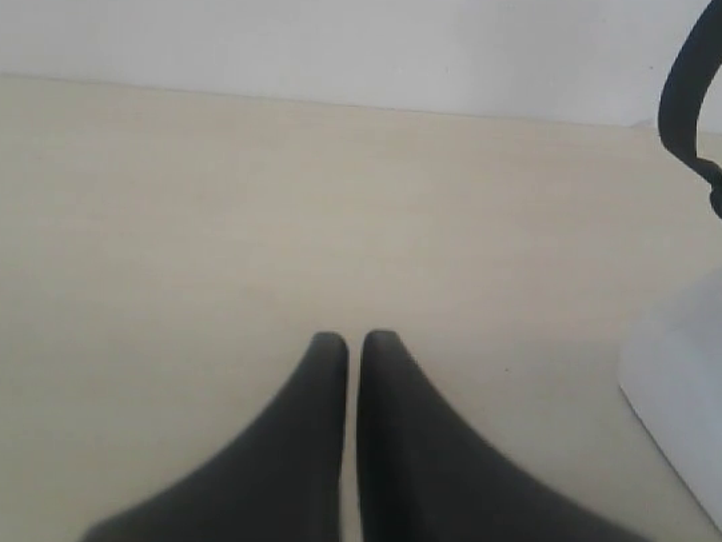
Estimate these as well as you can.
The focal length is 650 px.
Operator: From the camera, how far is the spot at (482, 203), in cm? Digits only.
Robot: 53.8
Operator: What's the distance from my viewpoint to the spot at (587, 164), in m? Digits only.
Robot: 0.619
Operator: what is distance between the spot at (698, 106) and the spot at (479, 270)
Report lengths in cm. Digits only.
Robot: 20.2
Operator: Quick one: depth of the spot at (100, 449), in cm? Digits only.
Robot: 31.6
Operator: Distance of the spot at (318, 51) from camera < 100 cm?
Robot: yes
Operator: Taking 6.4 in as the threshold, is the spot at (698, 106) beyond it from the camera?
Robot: yes
